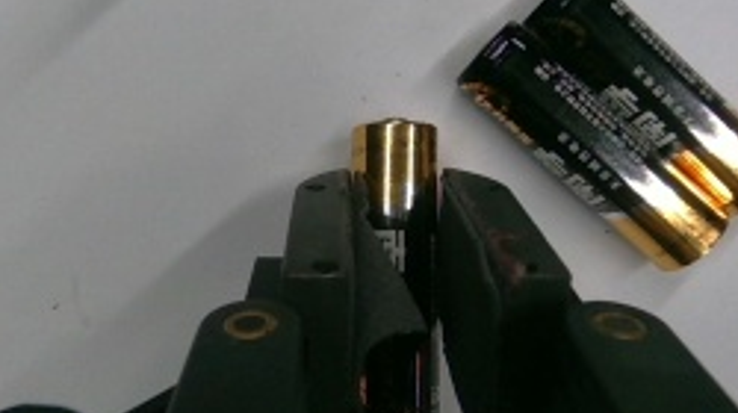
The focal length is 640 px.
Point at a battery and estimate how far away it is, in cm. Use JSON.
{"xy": [597, 154], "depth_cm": 10.3}
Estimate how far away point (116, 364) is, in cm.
10.6
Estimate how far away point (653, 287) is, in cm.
11.3
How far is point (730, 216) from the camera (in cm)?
10.5
